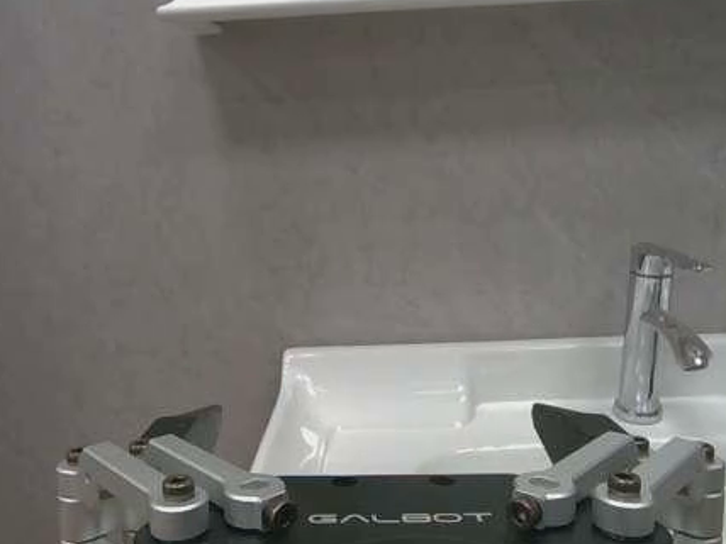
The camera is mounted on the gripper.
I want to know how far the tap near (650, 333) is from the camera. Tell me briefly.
The depth is 68.7 centimeters.
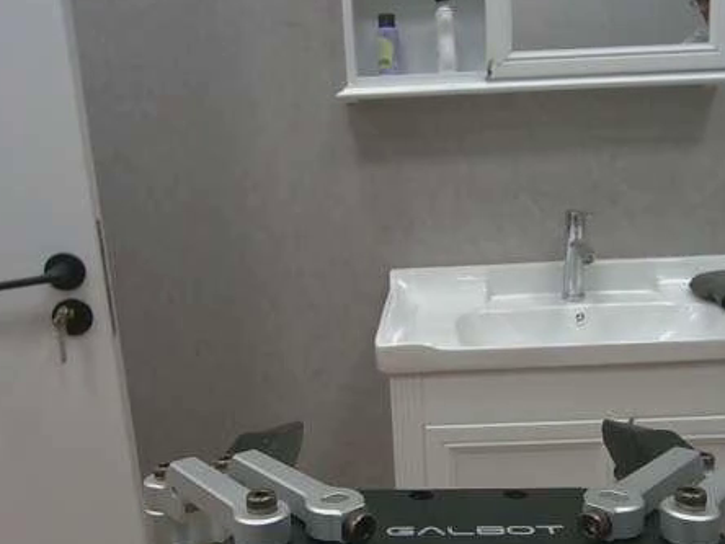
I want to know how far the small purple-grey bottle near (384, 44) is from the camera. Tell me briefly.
The depth is 126.2 centimeters.
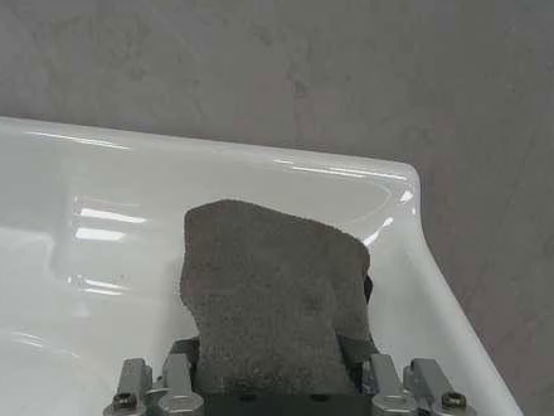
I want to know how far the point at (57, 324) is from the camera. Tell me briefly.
The depth is 24.6 centimeters.
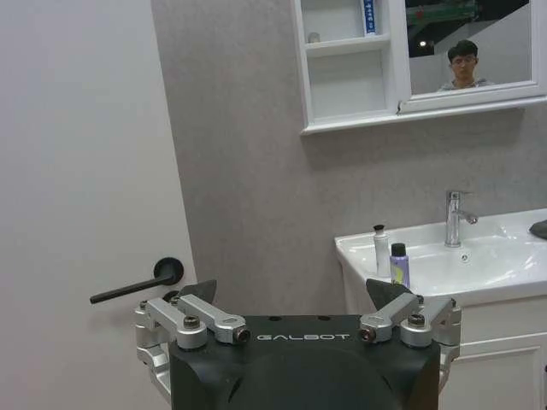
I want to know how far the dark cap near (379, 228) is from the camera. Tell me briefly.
The depth is 90.7 centimeters.
